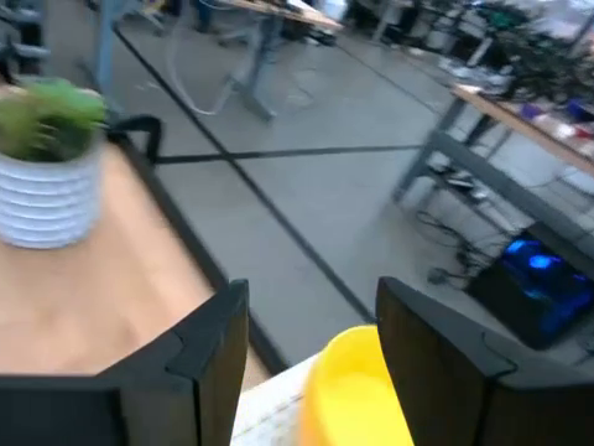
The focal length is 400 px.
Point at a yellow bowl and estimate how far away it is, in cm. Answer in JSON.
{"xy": [352, 414], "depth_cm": 28.6}
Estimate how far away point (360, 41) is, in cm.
569.9
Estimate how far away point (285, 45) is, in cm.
474.6
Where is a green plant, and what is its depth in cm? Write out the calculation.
Pixel: (43, 118)
Endpoints: (43, 82), (43, 161)
Size in pixels = 161 - 82 = 79 px
Real size ≈ 8.5 cm
Depth = focal length × real size / size in pixels = 400 × 8.5 / 79 = 43.0 cm
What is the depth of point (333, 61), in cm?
495.0
